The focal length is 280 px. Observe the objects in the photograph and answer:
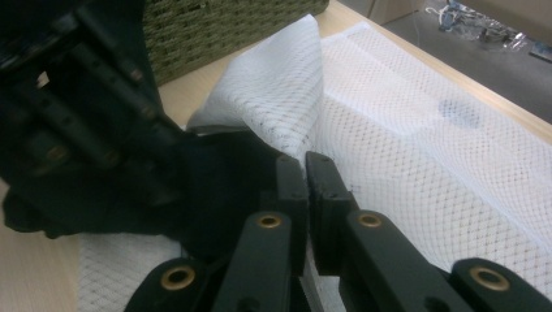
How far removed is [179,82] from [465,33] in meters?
2.15

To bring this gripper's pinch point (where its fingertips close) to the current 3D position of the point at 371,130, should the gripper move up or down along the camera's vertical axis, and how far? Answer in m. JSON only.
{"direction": "up", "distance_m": 0.032}

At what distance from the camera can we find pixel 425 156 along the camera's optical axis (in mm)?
268

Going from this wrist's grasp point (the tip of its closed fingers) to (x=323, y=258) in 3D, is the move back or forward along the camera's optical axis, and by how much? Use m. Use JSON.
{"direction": "back", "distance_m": 0.034}

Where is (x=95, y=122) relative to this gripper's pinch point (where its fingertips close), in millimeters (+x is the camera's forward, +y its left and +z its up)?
(23, 95, 22)

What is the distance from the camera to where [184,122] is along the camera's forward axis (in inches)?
11.32

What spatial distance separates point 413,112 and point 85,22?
0.31 metres

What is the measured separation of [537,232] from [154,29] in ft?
1.28

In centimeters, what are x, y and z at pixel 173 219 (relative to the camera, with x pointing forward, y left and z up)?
(17.5, 6.3, -3.9)

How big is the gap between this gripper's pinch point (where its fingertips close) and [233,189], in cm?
6.9

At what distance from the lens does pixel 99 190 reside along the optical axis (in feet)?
0.53

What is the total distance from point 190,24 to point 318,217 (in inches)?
11.22

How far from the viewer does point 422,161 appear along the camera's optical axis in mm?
264

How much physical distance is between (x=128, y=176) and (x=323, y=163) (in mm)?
109

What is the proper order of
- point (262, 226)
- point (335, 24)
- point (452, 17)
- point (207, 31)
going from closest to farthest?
point (262, 226) < point (207, 31) < point (335, 24) < point (452, 17)

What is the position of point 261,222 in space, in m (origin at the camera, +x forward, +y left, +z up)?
(0.070, 0.004, -0.017)

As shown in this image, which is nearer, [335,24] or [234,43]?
[234,43]

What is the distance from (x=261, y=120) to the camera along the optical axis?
0.15 m

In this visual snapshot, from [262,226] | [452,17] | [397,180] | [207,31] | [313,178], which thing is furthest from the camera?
[452,17]

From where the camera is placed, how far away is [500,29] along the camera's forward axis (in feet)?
5.59

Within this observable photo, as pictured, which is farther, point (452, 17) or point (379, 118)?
point (452, 17)

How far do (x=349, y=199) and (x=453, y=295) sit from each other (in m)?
0.03

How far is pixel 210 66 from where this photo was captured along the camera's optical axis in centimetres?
34.2

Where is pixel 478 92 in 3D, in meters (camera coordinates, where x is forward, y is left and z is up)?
(0.362, -0.261, 0.081)

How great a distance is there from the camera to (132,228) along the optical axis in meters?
0.17

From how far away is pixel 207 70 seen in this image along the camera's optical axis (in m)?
0.34

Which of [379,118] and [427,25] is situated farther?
[427,25]
